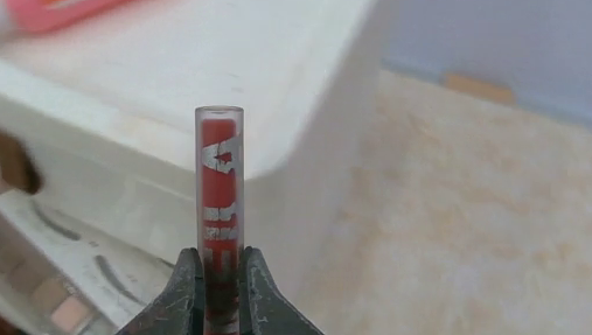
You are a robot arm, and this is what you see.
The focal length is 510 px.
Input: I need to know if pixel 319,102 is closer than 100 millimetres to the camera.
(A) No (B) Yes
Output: (A) No
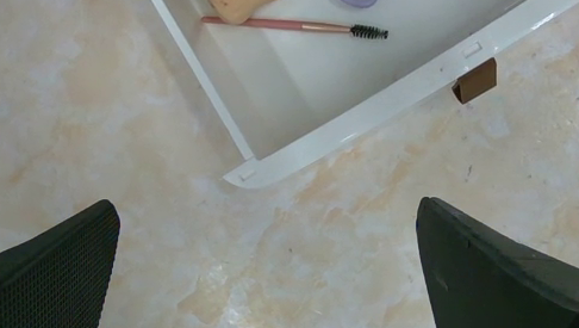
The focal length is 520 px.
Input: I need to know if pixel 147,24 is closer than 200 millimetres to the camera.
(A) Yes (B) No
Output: (B) No
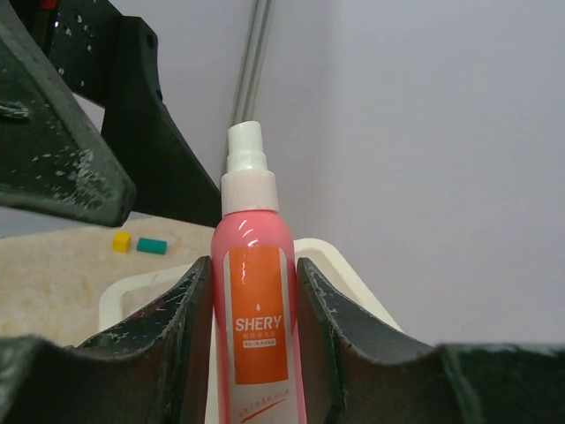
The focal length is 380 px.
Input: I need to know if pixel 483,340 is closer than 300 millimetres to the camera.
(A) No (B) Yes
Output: (A) No
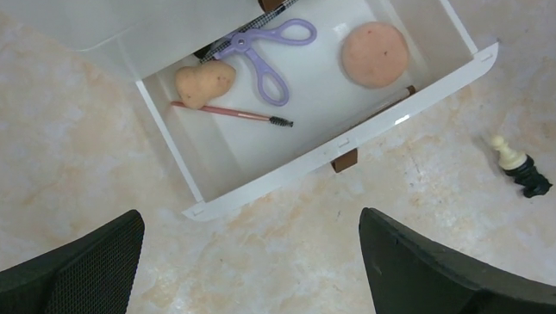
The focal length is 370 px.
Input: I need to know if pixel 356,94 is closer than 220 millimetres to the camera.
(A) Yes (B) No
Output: (B) No
